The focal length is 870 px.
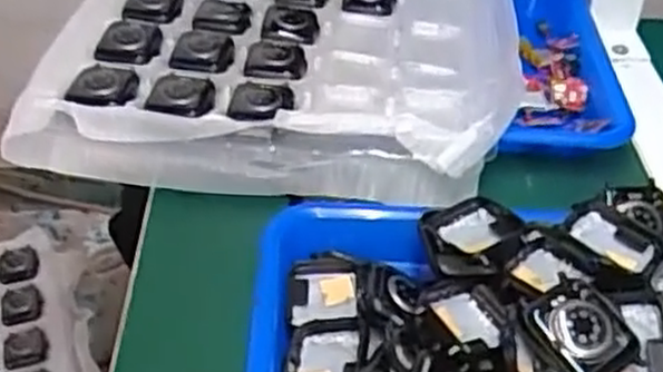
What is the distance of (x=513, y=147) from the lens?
0.528m

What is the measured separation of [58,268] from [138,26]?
36.1 cm

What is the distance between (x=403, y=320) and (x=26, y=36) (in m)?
1.147

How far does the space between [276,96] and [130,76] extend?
0.091 m

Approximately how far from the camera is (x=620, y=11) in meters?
0.634

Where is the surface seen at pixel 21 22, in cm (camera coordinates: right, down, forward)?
(-49.3, -26.0, 136.6)

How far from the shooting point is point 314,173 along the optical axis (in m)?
0.491

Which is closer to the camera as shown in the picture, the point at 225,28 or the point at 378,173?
the point at 378,173

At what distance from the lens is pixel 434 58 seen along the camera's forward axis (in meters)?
0.573

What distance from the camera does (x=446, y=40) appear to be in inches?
23.56

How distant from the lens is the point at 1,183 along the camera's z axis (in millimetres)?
1496

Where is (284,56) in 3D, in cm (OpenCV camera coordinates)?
(-3.0, -8.3, 55.6)

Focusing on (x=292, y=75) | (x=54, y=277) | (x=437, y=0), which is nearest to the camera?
(x=292, y=75)

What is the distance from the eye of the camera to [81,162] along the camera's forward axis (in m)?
0.488

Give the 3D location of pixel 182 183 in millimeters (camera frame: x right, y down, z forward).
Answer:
(-85, -2, 495)

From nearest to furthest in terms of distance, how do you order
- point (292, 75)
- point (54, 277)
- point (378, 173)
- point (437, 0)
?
point (378, 173) < point (292, 75) < point (437, 0) < point (54, 277)

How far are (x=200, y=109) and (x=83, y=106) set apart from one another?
0.066m

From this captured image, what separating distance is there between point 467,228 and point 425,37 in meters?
0.208

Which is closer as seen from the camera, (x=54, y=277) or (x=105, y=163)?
(x=105, y=163)

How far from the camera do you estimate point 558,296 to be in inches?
14.52

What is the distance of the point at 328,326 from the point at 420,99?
0.575 ft

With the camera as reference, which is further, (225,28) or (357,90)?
(225,28)

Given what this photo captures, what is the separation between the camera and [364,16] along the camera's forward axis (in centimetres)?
61.8
